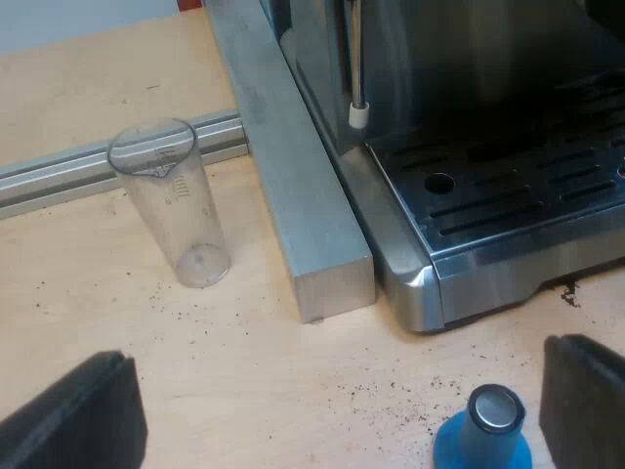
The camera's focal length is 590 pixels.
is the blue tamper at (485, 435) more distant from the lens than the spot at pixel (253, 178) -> No
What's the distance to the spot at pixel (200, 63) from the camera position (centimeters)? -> 61.0 cm
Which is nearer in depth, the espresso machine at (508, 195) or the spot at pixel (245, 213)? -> The espresso machine at (508, 195)
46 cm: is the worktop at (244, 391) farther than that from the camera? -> No
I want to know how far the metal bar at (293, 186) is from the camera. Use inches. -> 15.9 in
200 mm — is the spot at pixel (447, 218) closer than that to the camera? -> No
